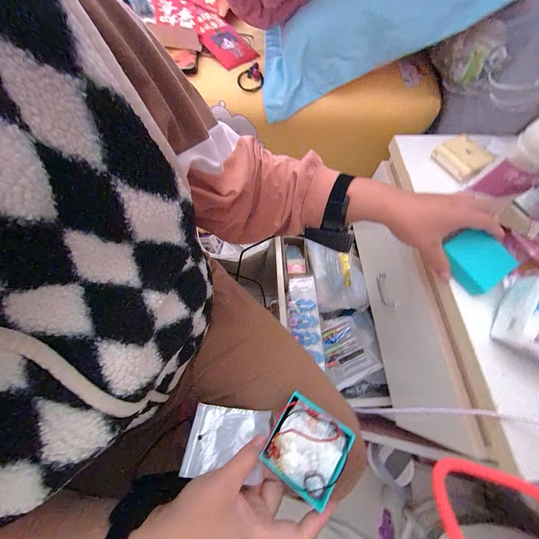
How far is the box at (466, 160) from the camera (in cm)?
38.5
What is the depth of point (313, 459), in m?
0.231
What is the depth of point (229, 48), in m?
0.492
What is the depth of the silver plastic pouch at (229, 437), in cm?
26.6
